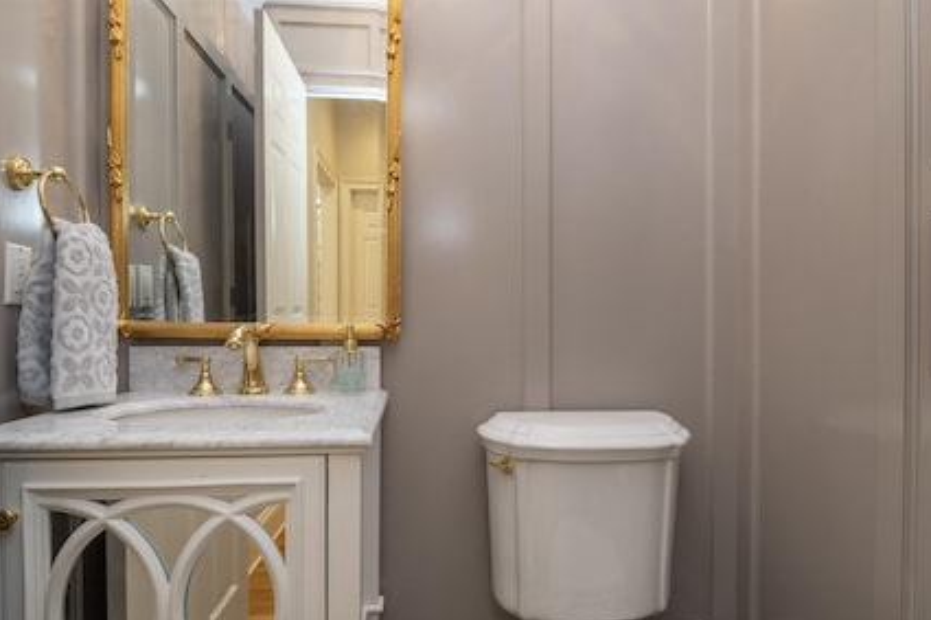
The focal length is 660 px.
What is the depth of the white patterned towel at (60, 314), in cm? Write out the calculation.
Edge pixels: (68, 219), (66, 410)
Physical span ≈ 34.9 cm
Apparent span = √((68 − 66)² + (410 − 219)²) = 191 px
Distance = focal length × physical span / apparent span = 660 × 34.9 / 191 = 120.6 cm
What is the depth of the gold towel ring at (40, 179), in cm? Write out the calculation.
Edge pixels: (17, 155), (85, 222)
Physical span ≈ 17.4 cm
Apparent span = √((85 − 17)² + (222 − 155)²) = 95 px
Distance = focal length × physical span / apparent span = 660 × 17.4 / 95 = 120.9 cm
